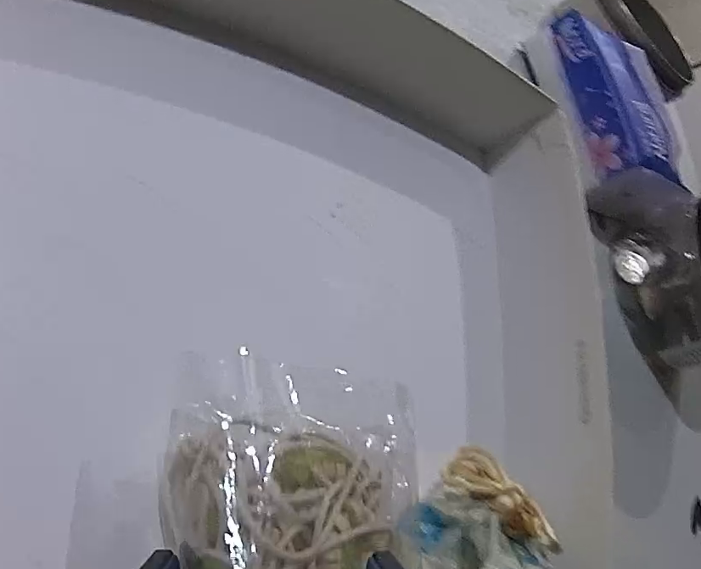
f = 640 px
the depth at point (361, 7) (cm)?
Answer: approx. 24.3 centimetres
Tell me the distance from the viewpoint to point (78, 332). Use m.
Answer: approx. 0.171 metres
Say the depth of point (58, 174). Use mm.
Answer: approx. 185 millimetres
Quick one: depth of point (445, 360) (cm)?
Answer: approx. 25.3 centimetres
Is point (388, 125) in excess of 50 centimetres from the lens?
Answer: no
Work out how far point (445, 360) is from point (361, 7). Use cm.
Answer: approx. 14.8 centimetres
